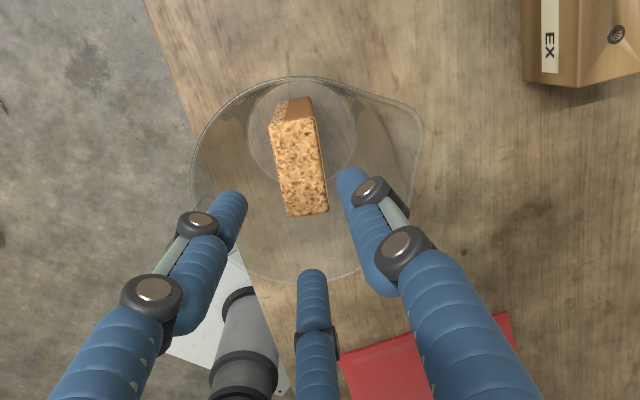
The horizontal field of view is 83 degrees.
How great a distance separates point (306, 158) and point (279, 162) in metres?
0.017

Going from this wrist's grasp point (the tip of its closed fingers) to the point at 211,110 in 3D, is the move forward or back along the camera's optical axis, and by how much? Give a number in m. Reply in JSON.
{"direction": "forward", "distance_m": 0.150}

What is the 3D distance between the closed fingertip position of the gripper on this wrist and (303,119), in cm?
7.9

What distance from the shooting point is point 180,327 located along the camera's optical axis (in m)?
0.096

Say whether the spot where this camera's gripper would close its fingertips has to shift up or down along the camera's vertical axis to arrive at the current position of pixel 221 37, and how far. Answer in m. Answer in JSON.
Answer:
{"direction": "up", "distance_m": 0.150}

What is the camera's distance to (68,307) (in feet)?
4.670

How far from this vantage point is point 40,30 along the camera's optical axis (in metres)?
1.058

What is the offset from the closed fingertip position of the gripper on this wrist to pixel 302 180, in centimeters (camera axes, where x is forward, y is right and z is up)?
(5.8, -0.1, 2.9)

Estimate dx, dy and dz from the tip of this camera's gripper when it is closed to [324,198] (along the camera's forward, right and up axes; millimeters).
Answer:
(64, 13, 18)

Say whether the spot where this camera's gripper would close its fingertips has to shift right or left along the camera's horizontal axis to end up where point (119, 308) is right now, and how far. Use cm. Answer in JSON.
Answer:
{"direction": "left", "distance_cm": 3.9}

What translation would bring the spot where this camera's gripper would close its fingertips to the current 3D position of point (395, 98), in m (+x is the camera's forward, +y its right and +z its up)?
(0.154, 0.077, 0.107)

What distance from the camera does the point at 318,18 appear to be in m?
0.293

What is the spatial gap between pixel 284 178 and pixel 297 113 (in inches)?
1.66

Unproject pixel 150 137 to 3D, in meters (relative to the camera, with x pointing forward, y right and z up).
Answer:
(1.190, -0.559, 0.206)

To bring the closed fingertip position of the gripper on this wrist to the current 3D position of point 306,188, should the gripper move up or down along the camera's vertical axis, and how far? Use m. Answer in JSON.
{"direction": "up", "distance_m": 0.024}

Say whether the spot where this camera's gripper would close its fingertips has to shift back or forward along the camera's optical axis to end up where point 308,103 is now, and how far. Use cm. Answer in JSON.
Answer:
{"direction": "forward", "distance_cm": 9.8}

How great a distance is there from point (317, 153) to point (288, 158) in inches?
0.70

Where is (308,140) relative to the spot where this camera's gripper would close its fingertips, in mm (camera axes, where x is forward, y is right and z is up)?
(49, 3, 52)

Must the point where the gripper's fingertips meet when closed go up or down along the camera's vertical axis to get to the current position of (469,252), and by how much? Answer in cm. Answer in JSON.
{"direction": "down", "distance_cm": 3.9}

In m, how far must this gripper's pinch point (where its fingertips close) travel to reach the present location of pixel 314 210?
0.067
